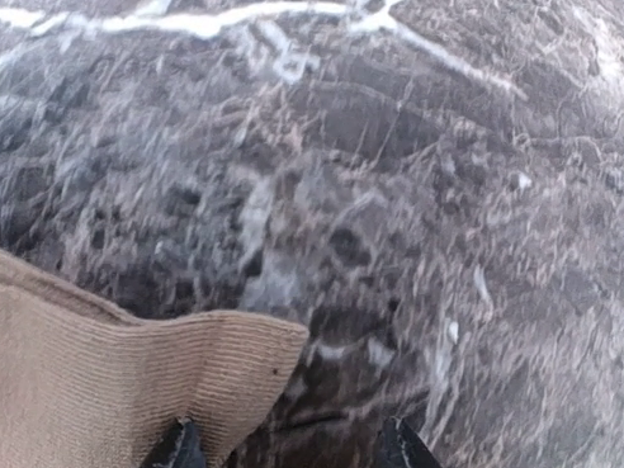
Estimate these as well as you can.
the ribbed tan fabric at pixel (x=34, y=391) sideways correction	left: 60 millimeters
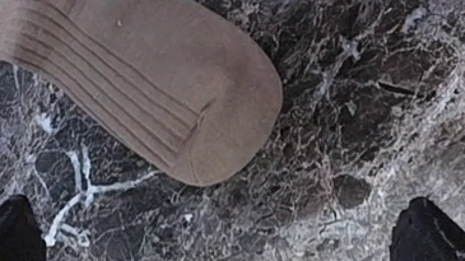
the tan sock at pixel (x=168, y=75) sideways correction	left: 24 millimeters
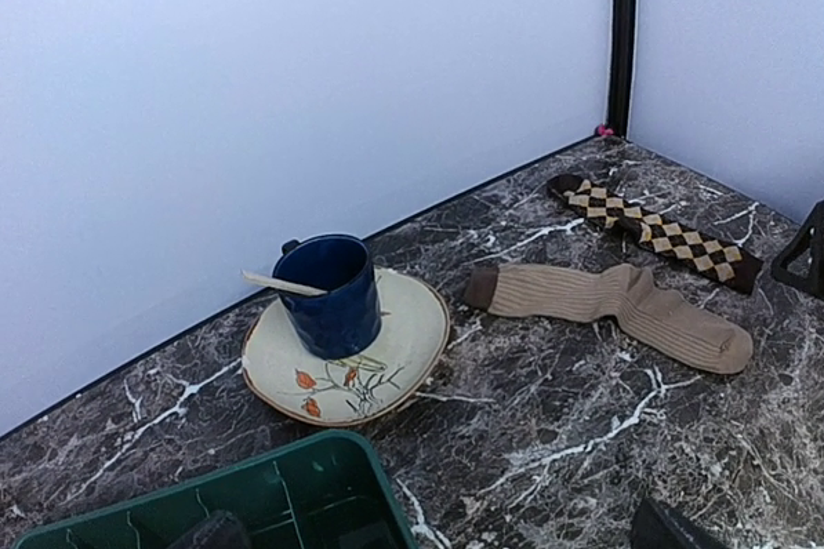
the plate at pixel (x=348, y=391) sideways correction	left: 75 millimeters
